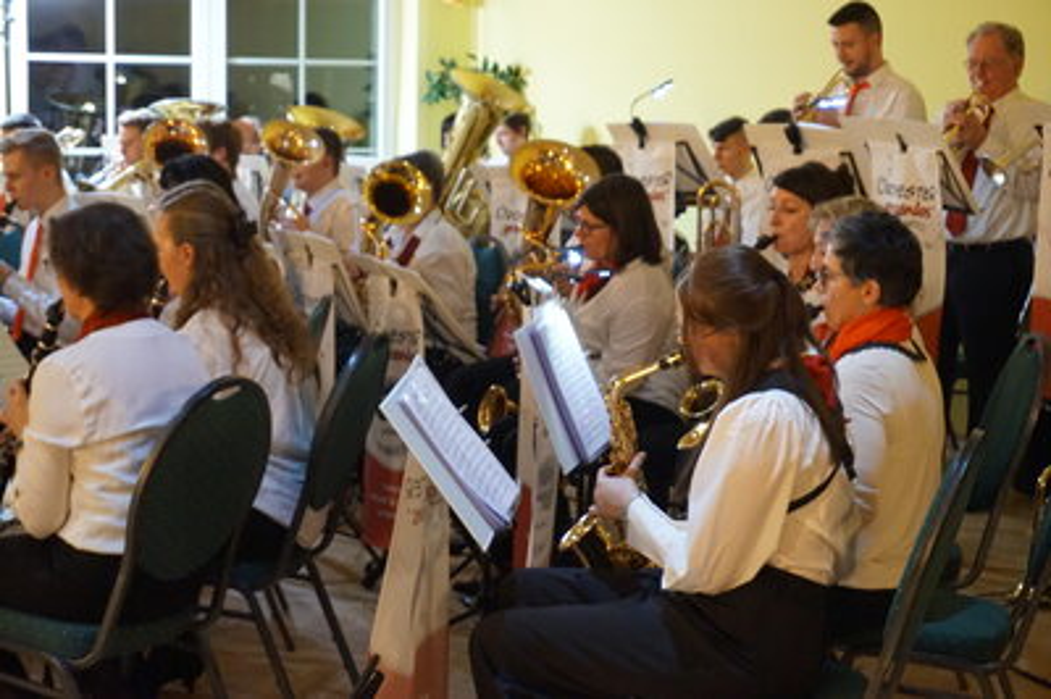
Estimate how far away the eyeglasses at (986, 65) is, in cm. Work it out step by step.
Opposite edges: (966, 65), (1010, 65)
Actual size: about 13.4 cm
Size in the image = 1010 - 966 = 44 px
Focal length: about 2190 px
Depth = focal length * actual size / size in the image = 2190 * 13.4 / 44 = 667.0 cm
